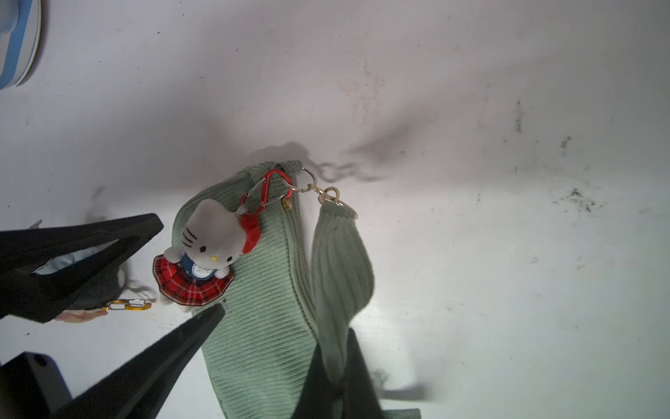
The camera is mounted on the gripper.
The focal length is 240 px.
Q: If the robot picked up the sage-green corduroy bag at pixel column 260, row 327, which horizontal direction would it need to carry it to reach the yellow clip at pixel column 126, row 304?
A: Left.
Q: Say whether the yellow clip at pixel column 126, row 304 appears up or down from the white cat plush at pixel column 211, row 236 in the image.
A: Down.
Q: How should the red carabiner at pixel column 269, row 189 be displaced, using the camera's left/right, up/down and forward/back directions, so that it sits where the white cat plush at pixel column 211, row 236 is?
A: Left by 43mm, then down by 37mm, then back by 14mm.
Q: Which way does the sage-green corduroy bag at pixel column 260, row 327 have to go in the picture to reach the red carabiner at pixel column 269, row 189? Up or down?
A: Up.
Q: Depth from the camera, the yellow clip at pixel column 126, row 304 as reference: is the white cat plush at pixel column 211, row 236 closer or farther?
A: Closer.
